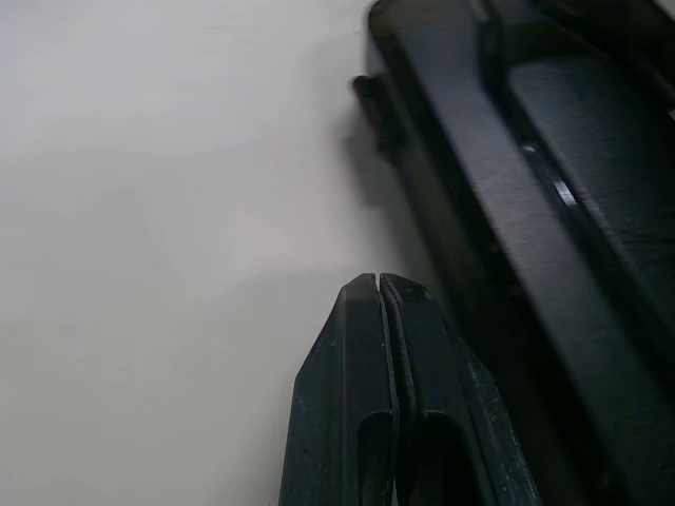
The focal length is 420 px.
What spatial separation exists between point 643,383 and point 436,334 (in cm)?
3.4

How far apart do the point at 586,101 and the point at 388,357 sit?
0.234 ft

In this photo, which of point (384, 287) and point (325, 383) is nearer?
point (325, 383)

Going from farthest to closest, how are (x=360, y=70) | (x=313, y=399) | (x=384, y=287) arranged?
(x=360, y=70), (x=384, y=287), (x=313, y=399)

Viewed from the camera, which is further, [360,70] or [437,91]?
[360,70]

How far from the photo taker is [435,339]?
0.227 ft

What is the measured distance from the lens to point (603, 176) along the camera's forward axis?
0.081 metres

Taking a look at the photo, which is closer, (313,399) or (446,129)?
(313,399)

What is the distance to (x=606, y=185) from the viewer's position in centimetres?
8.0

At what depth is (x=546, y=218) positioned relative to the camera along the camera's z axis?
0.256ft

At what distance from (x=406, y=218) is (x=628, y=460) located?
70mm

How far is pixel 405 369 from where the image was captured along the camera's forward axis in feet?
0.209

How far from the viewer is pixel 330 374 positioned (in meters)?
0.064

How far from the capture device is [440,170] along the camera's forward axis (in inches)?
3.48

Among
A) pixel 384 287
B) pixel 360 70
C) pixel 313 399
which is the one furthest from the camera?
pixel 360 70

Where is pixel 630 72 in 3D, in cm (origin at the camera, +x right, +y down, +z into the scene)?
(6.5, -4.1, 9.1)

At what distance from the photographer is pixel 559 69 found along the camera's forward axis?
93 millimetres

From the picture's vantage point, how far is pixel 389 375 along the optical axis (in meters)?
0.063

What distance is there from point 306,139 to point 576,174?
73 millimetres

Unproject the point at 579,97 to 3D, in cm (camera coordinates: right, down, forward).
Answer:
(5.3, -3.4, 9.0)

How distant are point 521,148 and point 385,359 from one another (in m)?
0.053

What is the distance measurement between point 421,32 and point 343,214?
0.162 ft

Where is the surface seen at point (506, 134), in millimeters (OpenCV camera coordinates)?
(36, -26, 87)
